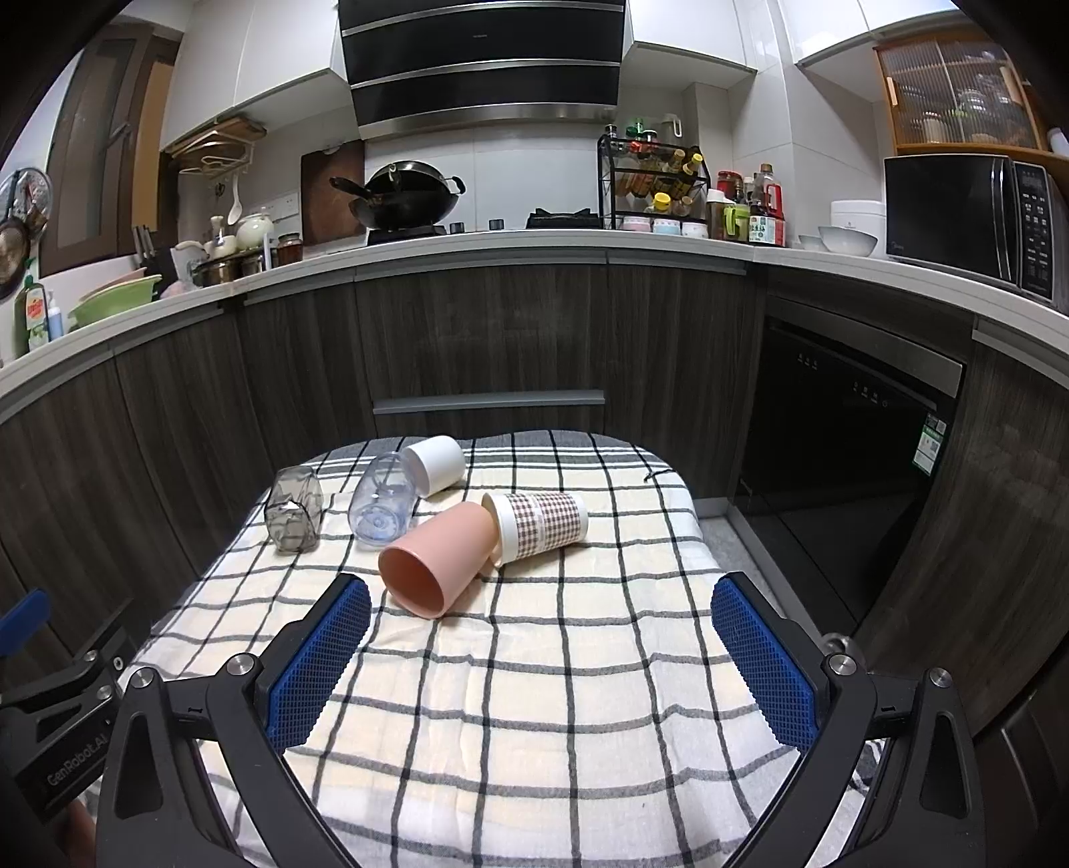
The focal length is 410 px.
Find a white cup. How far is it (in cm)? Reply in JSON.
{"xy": [435, 465], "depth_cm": 48.2}
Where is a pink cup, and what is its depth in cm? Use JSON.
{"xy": [435, 558], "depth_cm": 31.3}
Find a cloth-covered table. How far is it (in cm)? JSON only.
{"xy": [535, 702], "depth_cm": 25.9}
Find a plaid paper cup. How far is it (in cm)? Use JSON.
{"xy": [542, 521], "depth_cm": 37.8}
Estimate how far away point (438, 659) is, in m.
0.291
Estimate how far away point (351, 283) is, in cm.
83.3
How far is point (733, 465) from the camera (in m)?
1.098
